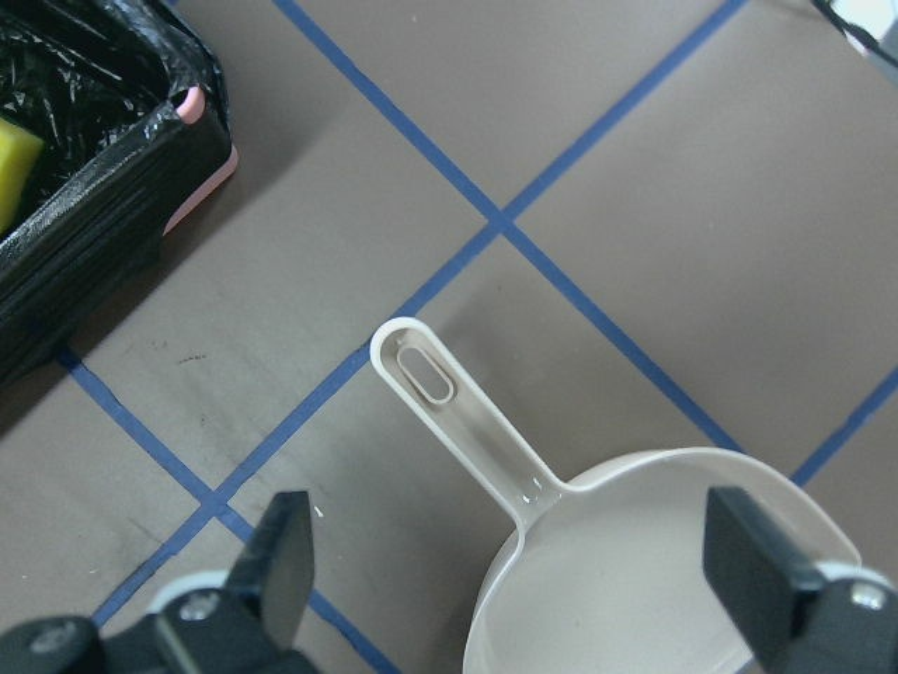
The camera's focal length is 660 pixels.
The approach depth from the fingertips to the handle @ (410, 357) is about 9 in.
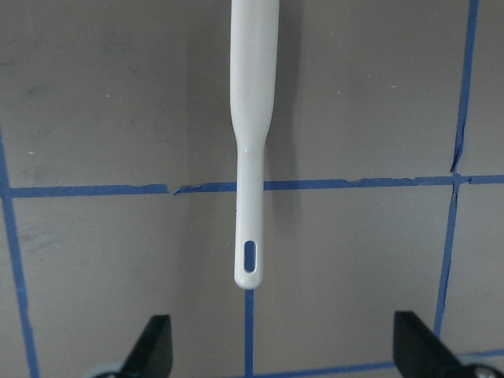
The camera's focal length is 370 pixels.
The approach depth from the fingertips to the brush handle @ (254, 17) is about 6 in.
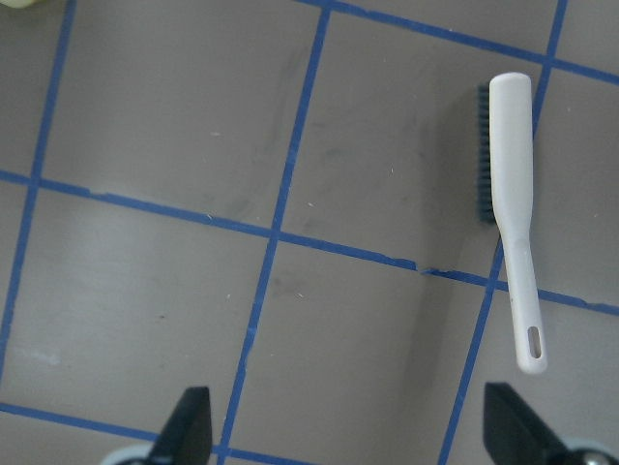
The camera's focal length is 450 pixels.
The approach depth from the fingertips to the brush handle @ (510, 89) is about 11 in.
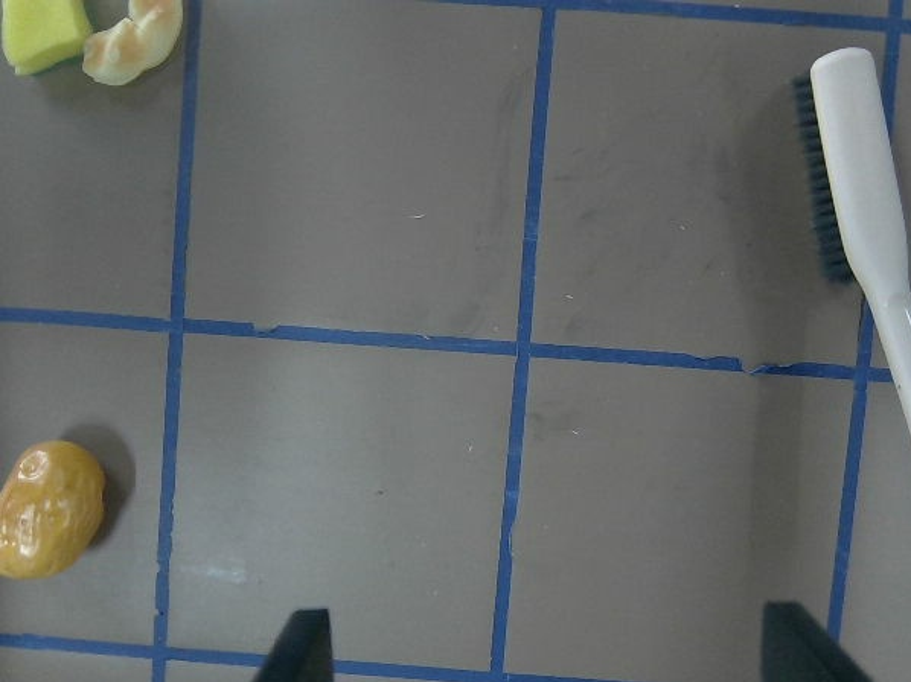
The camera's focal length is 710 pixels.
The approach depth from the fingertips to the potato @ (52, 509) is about 12 in.
